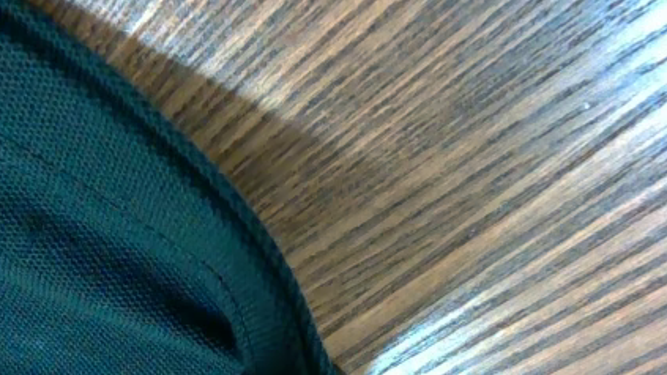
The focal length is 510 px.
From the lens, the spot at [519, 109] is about 7 centimeters away.
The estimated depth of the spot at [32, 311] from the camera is 9 centimeters.
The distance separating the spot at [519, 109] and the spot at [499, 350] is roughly 4 centimeters.
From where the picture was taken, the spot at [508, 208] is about 8 centimeters away.
